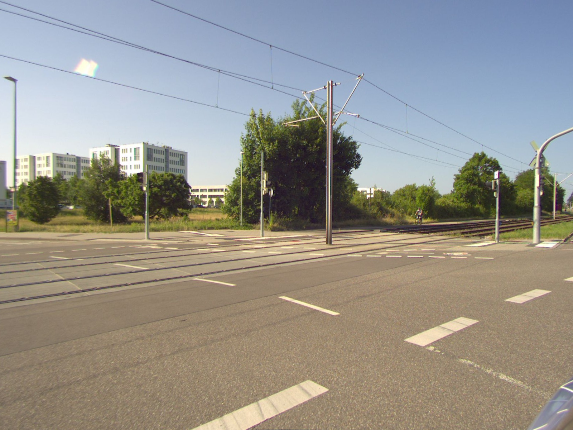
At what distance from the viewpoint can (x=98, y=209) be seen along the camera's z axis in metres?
67.8

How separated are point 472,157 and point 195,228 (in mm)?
59091

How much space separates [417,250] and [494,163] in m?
59.9

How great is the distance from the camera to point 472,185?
190ft

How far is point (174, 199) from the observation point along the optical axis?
43.0 metres

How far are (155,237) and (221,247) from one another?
201 inches

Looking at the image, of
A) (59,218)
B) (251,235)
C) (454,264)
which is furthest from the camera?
(59,218)

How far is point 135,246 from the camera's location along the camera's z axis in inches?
570

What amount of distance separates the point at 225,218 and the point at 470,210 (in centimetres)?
4630

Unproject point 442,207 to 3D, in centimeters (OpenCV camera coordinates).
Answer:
(2212, -105, 5056)

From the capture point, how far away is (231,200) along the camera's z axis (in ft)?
89.6

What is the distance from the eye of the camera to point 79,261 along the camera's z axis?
34.9ft

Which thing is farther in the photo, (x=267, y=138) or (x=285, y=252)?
(x=267, y=138)

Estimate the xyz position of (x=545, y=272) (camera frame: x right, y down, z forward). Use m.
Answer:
(6.03, 1.29, 8.28)

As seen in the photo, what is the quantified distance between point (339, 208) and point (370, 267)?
24835 mm

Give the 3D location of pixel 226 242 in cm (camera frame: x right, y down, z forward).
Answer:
(-277, 120, 1654)

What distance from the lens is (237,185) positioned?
26479mm

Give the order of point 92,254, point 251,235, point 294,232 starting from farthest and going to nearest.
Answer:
point 294,232
point 251,235
point 92,254

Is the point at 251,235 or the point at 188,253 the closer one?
the point at 188,253

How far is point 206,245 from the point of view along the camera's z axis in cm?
1532

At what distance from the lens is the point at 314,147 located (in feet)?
88.6

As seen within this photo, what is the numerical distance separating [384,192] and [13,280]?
41.5 m

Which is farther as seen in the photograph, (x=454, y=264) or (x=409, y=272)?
(x=454, y=264)
